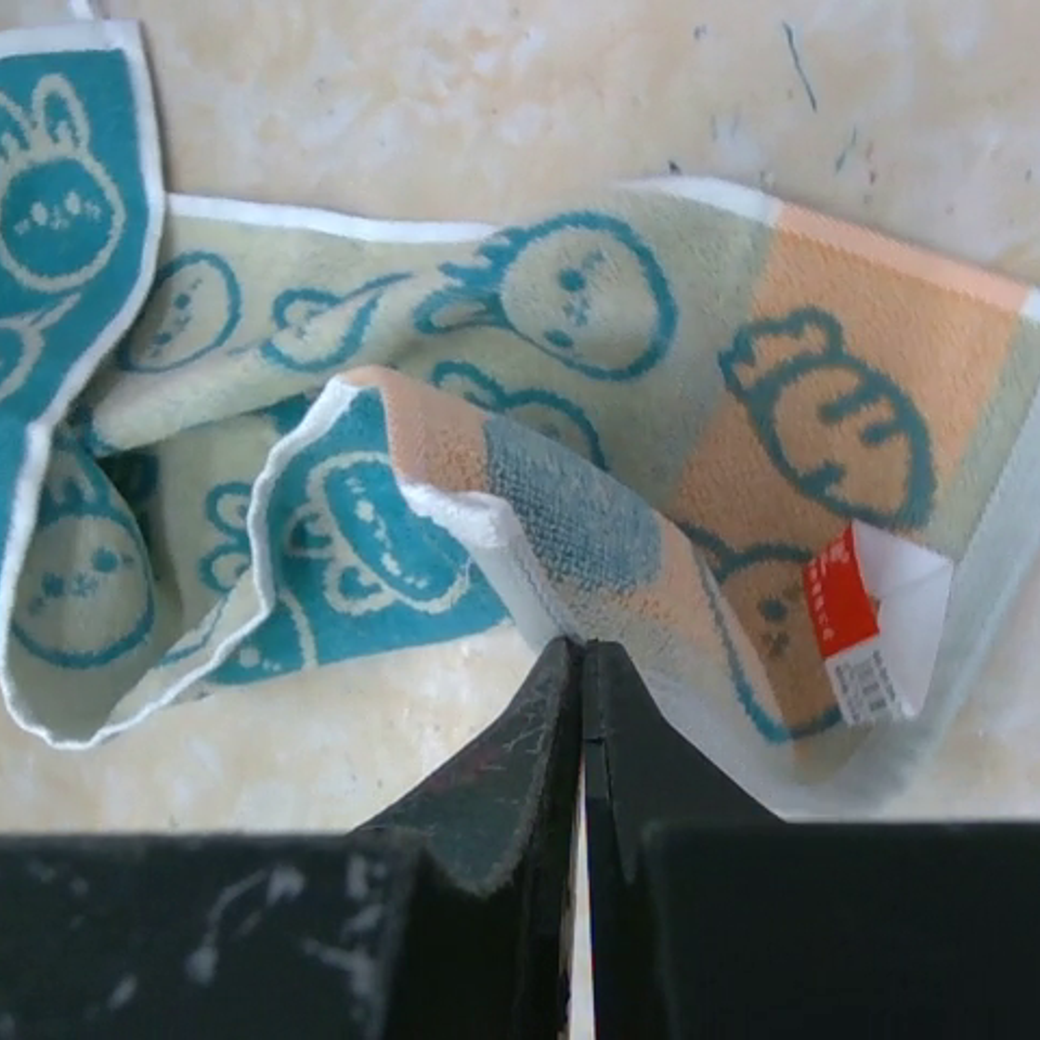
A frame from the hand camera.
- Estimate the physical length of the red tag located at (843, 601) from the picture.
[a] 66 millimetres
[b] 46 millimetres
[c] 32 millimetres
- b
- What's the distance from my viewpoint to the red tag located at (843, 601)?
[a] 219 millimetres
[b] 134 millimetres
- a
- I'm curious how wide the red tag located at (843, 601) is.
[a] 31 millimetres
[b] 10 millimetres
[c] 18 millimetres
- a
